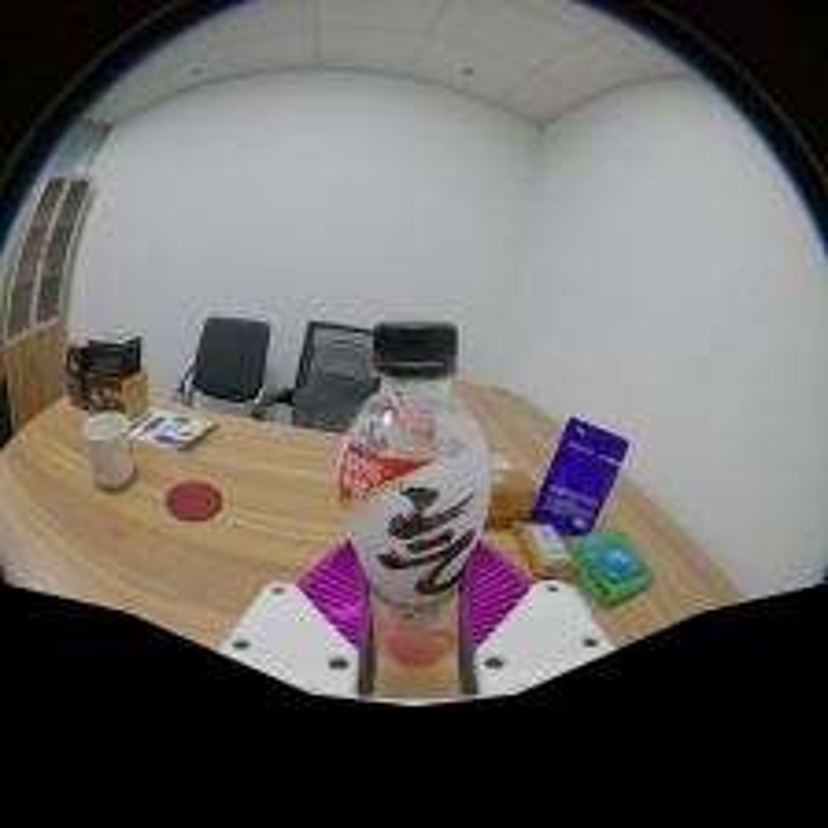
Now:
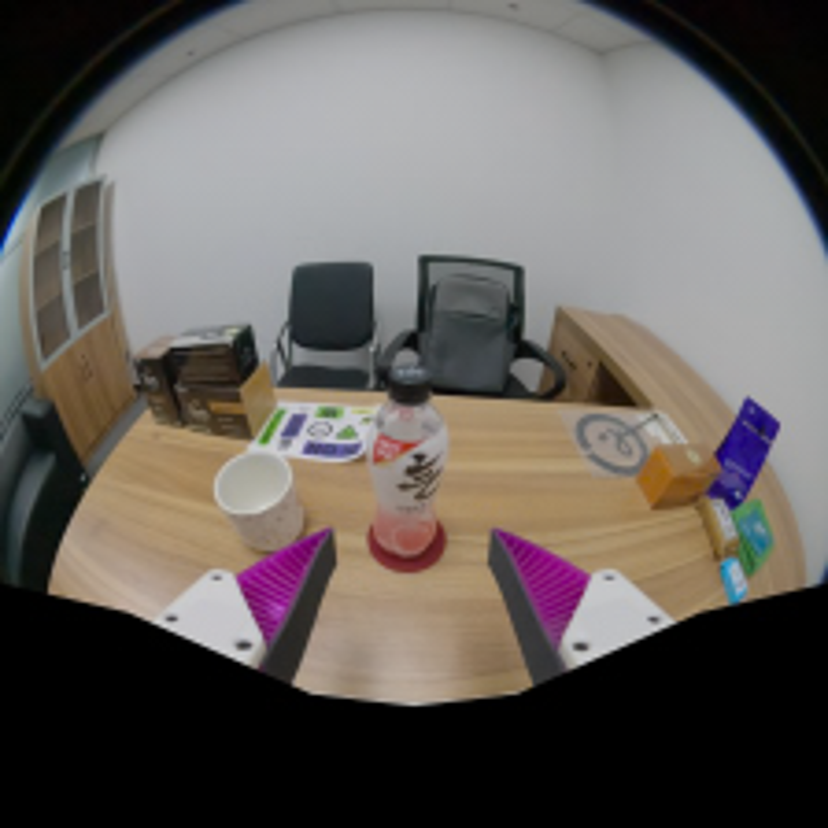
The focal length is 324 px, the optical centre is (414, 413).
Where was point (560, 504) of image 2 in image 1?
[335, 505]
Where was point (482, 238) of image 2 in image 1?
[374, 312]
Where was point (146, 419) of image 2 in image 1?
[64, 401]
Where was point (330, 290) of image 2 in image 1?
[231, 343]
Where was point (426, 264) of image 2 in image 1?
[313, 330]
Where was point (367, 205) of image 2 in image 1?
[279, 270]
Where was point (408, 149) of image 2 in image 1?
[324, 222]
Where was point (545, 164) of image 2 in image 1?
[445, 244]
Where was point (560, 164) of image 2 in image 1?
[460, 244]
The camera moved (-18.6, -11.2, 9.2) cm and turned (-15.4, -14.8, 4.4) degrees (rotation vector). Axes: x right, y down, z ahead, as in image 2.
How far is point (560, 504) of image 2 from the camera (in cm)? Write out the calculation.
In image 1: (335, 505)
Lens distortion: too large to triangulate
Depth by eye ≈ 39.7 cm
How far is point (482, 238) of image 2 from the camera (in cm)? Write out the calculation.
In image 1: (374, 312)
Lens distortion: too large to triangulate
Depth by eye ≈ 136.1 cm
